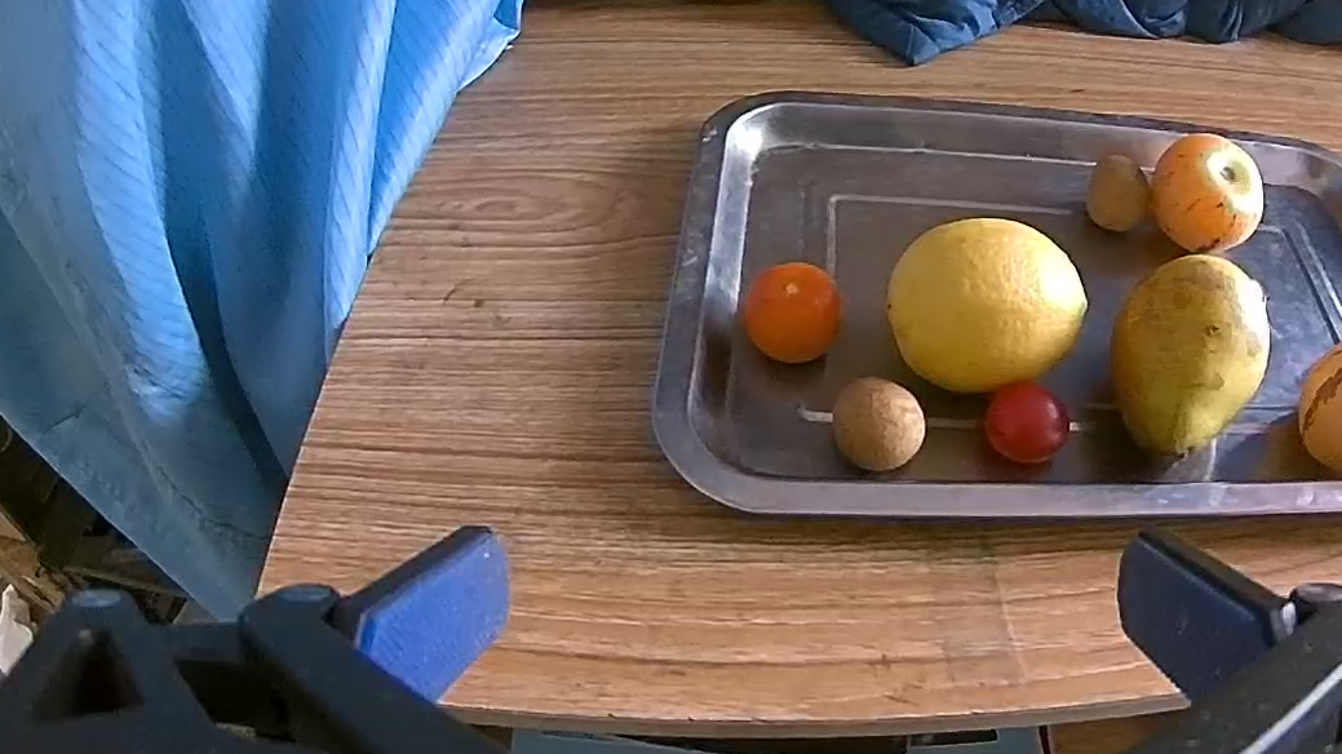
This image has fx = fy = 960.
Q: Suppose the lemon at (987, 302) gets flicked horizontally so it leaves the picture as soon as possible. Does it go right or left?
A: Right
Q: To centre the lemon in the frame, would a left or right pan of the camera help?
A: Right
